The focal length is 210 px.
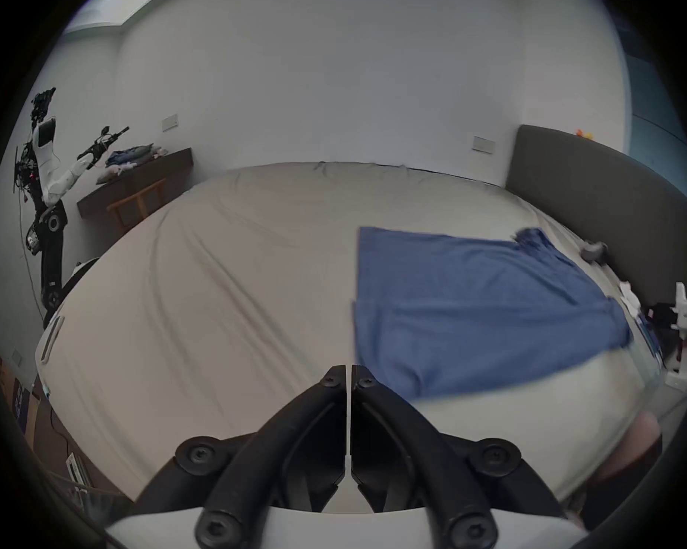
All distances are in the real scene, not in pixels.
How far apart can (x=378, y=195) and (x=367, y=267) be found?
43.2cm

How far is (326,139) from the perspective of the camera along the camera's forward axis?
3.603 feet

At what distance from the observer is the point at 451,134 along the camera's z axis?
1016 millimetres

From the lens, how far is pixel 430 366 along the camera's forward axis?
0.712 ft

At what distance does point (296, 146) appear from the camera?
112.5 cm

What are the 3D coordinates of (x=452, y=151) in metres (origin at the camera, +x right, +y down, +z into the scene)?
(0.690, -0.788, 1.082)

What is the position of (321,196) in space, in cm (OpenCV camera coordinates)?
(-7.2, -26.0, 66.9)

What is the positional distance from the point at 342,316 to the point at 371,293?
0.205 ft

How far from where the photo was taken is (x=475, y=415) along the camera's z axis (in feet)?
0.537

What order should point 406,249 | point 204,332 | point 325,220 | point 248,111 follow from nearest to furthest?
point 204,332 < point 406,249 < point 325,220 < point 248,111

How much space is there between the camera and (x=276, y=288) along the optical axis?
318 mm

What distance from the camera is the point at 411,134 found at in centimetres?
104.9

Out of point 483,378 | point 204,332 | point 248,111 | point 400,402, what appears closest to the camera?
point 400,402

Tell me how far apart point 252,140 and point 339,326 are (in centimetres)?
135.3

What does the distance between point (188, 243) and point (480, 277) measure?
660mm

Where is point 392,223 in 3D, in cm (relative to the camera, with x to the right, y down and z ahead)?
(12.1, -12.8, 51.1)

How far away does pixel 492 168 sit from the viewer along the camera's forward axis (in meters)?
1.107

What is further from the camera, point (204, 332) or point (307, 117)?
point (307, 117)

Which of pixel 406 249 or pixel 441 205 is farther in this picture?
pixel 441 205

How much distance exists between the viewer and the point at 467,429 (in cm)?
15.3

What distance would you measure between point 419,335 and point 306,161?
1262 mm

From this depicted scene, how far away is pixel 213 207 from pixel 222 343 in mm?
584
